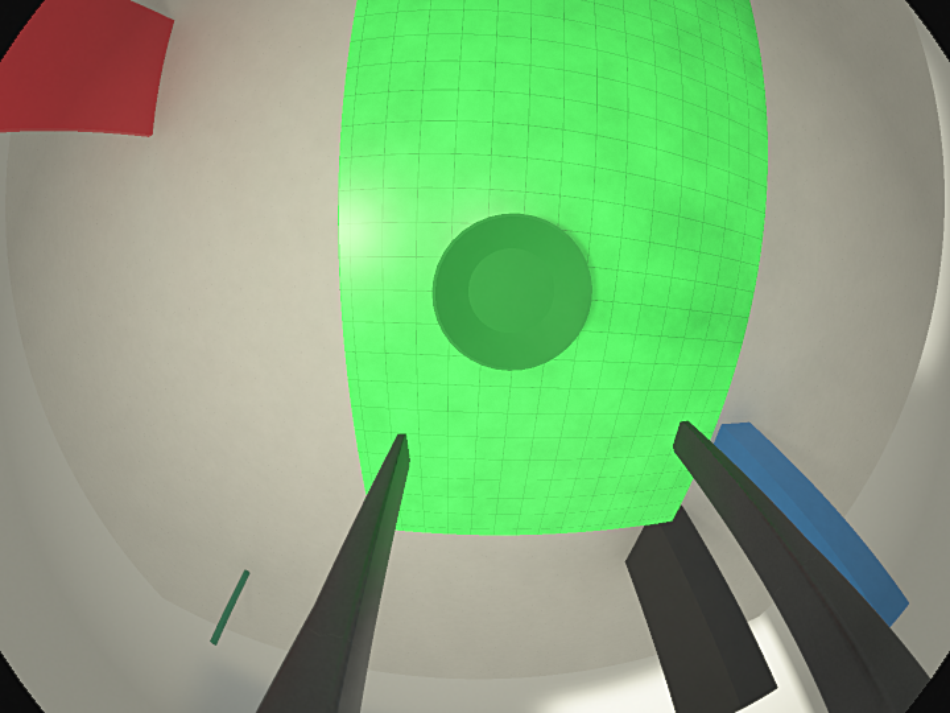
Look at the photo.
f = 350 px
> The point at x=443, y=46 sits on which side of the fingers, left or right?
Left
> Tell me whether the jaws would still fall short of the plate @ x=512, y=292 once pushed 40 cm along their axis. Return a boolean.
False
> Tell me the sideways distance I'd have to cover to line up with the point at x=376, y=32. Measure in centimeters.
12.4 cm left
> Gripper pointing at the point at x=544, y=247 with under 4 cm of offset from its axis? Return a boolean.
False
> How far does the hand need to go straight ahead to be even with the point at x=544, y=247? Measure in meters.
0.249 m
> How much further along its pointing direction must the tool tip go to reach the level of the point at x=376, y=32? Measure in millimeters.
259 mm
